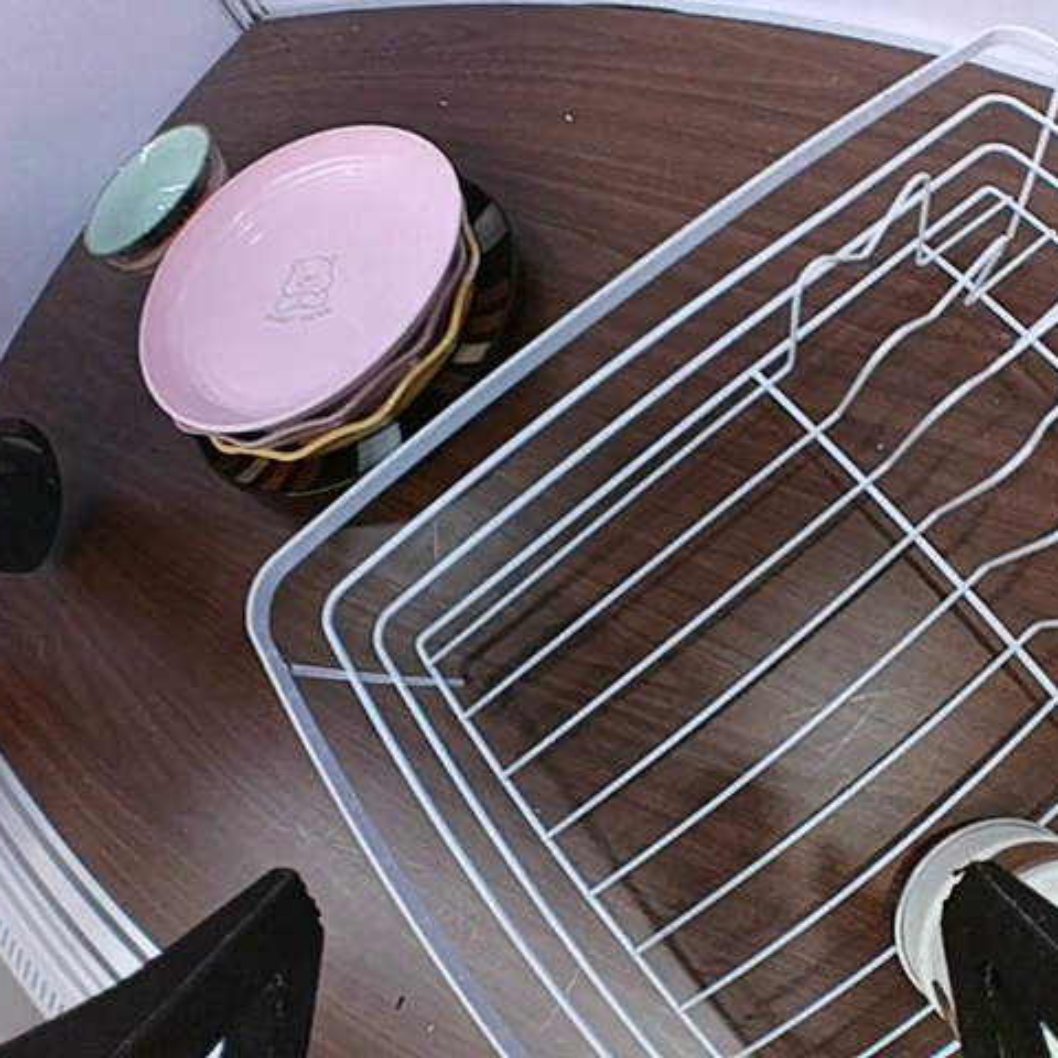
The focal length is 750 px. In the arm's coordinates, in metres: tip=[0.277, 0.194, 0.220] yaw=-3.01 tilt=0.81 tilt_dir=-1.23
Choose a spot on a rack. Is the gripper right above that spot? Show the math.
Rack: at (858, 479)
Going straight down, the gripper lands at: (747, 841)
Error right in the picture ≈ 0.059 m
Error up in the picture ≈ 0.150 m
Picture right, in the arm's axes = (cos(yaw), sin(yaw)) = (cos(-3.01), sin(-3.01)) = (-0.991, -0.131)
Picture up, in the arm's axes = (-sin(yaw), cos(yaw)) = (0.131, -0.991)
Move = error right × picture right + error up × picture up = 0.059 × (-0.991, -0.131) + 0.150 × (0.131, -0.991) = (-0.039, -0.156) m
Target = tip + move = (0.277, 0.194) + (-0.039, -0.156) = (0.238, 0.038) m
Length of the move = √((-0.039)² + (-0.156)²) = 0.161 m
Lined up (within 0.02 m)? 0.161 ≥ 0.02, so no
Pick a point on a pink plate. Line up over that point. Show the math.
Pink plate: at (307, 283)
Going straight down, the gripper lands at: (747, 841)
Error right in the picture ≈ -0.208 m
Error up in the picture ≈ 0.277 m
Picture right, in the arm's axes = (cos(yaw), sin(yaw)) = (cos(-3.01), sin(-3.01)) = (-0.991, -0.131)
Picture up, in the arm's axes = (-sin(yaw), cos(yaw)) = (0.131, -0.991)
Move = error right × picture right + error up × picture up = -0.208 × (-0.991, -0.131) + 0.277 × (0.131, -0.991) = (0.242, -0.247) m
Target = tip + move = (0.277, 0.194) + (0.242, -0.247) = (0.519, -0.053) m
Length of the move = √(0.242² + (-0.247)²) = 0.346 m
Lined up before moving (within 0.02 m)? 0.346 ≥ 0.02, so no
